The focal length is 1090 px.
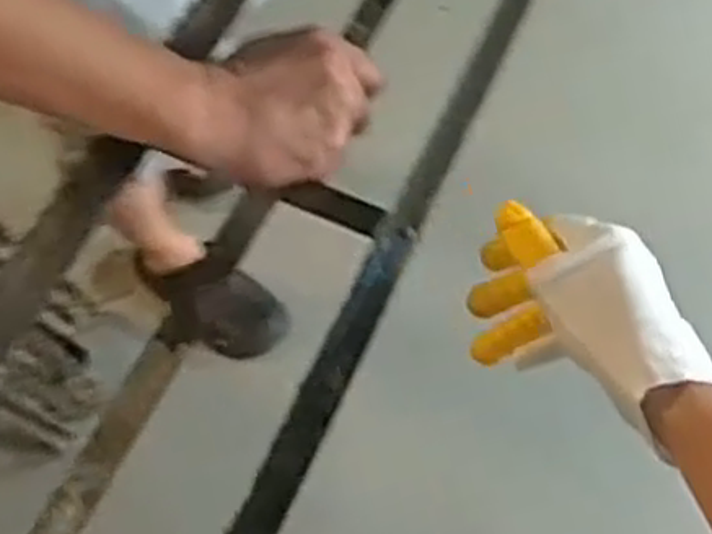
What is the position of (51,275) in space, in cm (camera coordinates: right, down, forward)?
(-15.8, 0.4, 59.6)

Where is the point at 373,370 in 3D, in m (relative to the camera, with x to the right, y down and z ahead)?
(0.028, 0.143, 1.538)

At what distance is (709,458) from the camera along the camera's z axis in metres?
0.46

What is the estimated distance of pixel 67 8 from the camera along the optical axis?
0.54 meters

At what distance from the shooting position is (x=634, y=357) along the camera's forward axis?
0.47 metres

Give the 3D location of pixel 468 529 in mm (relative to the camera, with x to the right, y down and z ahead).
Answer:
(159, 366, 1537)

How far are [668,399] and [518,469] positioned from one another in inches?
44.33

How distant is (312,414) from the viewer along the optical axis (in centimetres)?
54.4

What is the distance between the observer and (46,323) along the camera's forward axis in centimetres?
154.8

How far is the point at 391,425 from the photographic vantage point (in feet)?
5.05

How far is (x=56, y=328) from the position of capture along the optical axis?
1544mm

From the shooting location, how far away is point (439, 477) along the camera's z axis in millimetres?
1542

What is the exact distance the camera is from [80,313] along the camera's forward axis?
5.536ft

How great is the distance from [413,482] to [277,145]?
101.4 centimetres
